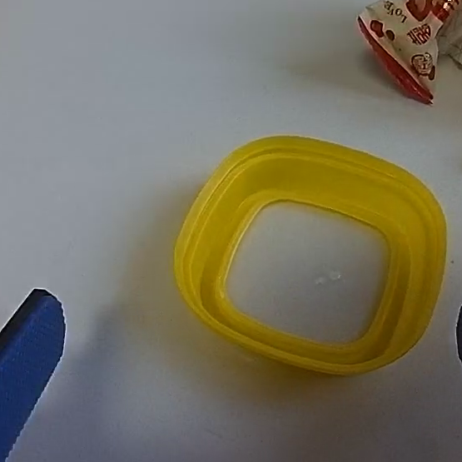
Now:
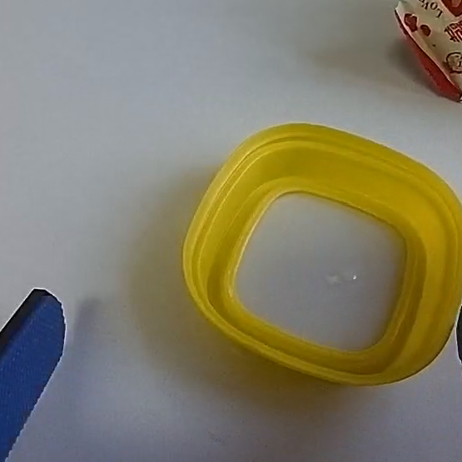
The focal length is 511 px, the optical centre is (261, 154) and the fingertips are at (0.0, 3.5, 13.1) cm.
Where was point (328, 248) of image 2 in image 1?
[315, 251]
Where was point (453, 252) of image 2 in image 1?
[432, 249]
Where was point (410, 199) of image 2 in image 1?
[391, 202]
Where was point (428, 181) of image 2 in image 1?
[406, 183]
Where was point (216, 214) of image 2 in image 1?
[204, 224]
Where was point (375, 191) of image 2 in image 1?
[358, 196]
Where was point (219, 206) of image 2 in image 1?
[207, 216]
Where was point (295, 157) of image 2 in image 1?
[279, 168]
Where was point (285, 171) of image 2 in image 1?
[270, 181]
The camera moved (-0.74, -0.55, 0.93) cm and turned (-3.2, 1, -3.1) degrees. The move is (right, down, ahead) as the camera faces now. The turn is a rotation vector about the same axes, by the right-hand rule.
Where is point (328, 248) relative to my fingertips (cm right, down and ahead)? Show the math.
Match in image 1: (315, 251)
Lens distortion: small
With the camera's turn undone = (315, 251) rotated by (3.2, -1, 3.1) degrees = (301, 224)
Parallax in x = 301 − 328 = -27 px
Pixels from centre = 301 − 261 = 40 px
Depth = (focal length × move right − pixels from centre × move ahead) ÷ parallax = (511 × (-0.74) − 40 × 0.93) ÷ (-27) = (-378.14 − 37.2) ÷ (-27) = -415.34 ÷ (-27) = 15.4 cm
Right of the camera = (x − centre x) × depth ÷ focal length = (328 − 261) × 15.4 ÷ 511 = 2.0 cm
Down from the camera = (y − centre y) × depth ÷ focal length = (248 − 154) × 15.4 ÷ 511 = 2.8 cm
Offset = (right, down, depth) − fingertips = (2.0, 2.8, 15.4) − (0.0, 3.5, 13.1) = (2.0, -0.7, 2.3) cm
Would the fingertips close on that exact spot? no
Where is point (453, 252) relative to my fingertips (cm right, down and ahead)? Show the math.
Match in image 1: (432, 249)
Lens distortion: large, but it has little effect on this depth
With the camera's turn undone = (432, 249) rotated by (3.2, -1, 3.1) degrees = (416, 228)
Parallax in x = 416 − 453 = -37 px
Pixels from centre = 416 − 261 = 155 px
Depth = (focal length × move right − pixels from centre × move ahead) ÷ parallax = (511 × (-0.74) − 155 × 0.93) ÷ (-37) = (-378.14 − 144.15) ÷ (-37) = -522.29 ÷ (-37) = 14.1 cm
Right of the camera ≈ 5.6 cm
Down from the camera ≈ 2.9 cm
Offset = (right, down, depth) − fingertips = (5.6, 2.9, 14.1) − (0.0, 3.5, 13.1) = (5.6, -0.6, 1.0) cm
Would the fingertips close on that exact spot? no
